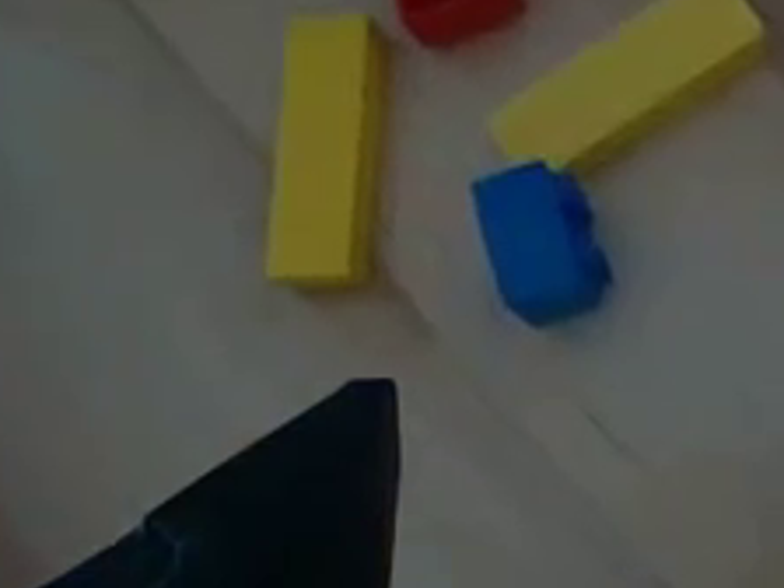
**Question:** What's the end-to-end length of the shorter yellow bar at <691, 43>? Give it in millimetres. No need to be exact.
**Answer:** 71

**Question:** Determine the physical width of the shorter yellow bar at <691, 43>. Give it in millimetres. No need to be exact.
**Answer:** 25

